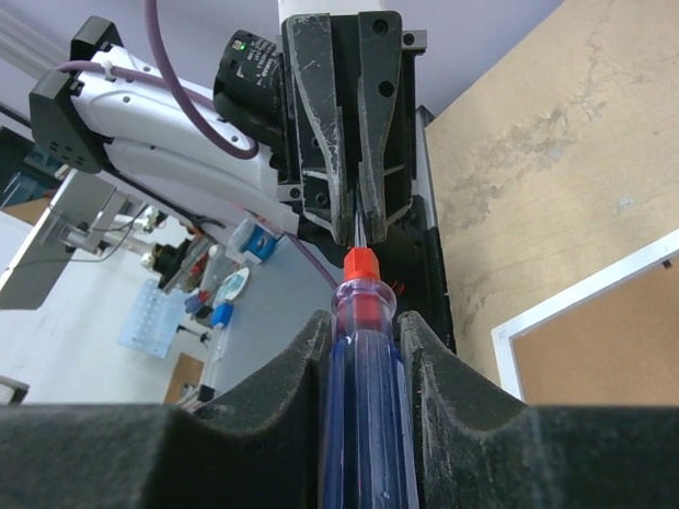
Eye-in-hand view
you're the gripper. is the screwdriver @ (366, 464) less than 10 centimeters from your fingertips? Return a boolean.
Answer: true
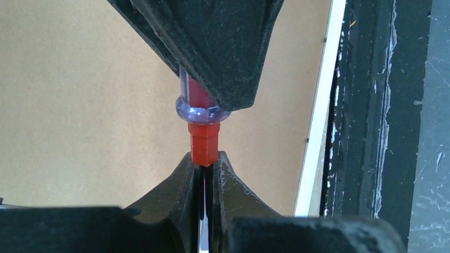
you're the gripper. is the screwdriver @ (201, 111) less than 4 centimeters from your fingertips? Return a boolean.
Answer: false
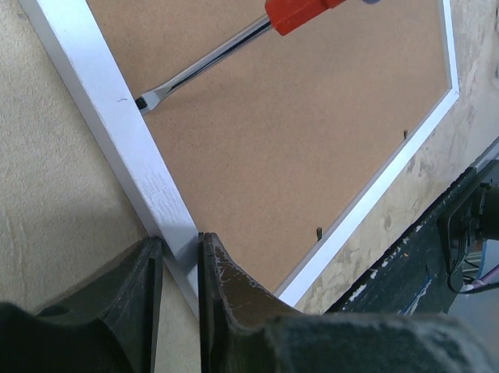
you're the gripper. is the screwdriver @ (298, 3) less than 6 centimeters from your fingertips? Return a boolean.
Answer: false
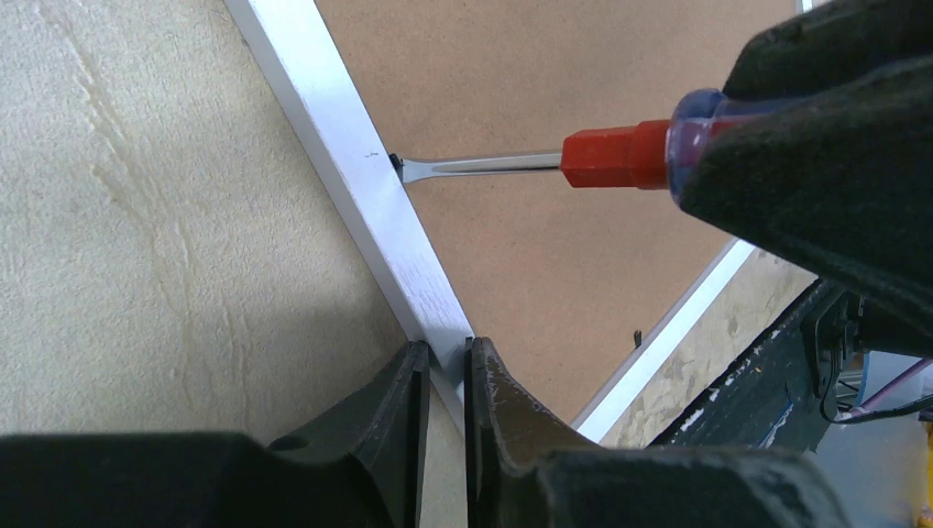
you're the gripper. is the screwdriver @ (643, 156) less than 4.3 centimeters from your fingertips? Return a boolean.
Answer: false
